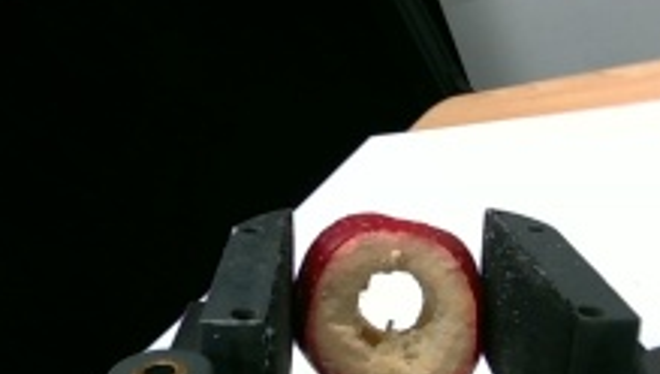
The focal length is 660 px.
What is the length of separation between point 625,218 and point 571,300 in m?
0.281

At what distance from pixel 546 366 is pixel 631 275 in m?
0.240

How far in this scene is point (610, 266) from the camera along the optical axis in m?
0.302

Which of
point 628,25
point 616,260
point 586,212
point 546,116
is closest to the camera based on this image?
point 616,260

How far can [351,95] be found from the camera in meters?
1.400

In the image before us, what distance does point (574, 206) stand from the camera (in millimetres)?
359

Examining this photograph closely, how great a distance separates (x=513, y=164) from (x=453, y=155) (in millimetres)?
71

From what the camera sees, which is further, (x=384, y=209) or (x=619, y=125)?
(x=384, y=209)

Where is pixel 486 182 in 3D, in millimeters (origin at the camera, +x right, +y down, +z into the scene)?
(105, -2, 440)

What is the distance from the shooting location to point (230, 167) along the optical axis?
1249 millimetres

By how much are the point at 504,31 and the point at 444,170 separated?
131.2cm

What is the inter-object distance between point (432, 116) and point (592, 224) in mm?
318

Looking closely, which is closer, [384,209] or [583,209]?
[583,209]

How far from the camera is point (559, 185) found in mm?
387

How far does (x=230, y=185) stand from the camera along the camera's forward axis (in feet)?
4.099

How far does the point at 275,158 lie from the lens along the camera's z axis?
4.272 feet

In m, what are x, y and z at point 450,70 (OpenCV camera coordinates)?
(0.261, -0.248, 1.428)

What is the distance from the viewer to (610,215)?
33.5cm

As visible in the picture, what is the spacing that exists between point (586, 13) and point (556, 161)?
1.270 metres

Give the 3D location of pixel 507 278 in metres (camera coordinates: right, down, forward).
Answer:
(0.025, 0.013, 0.090)

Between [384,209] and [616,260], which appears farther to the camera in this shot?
[384,209]

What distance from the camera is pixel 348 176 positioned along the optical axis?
590mm

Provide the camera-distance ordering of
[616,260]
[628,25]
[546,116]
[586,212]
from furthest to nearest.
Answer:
[628,25] → [546,116] → [586,212] → [616,260]
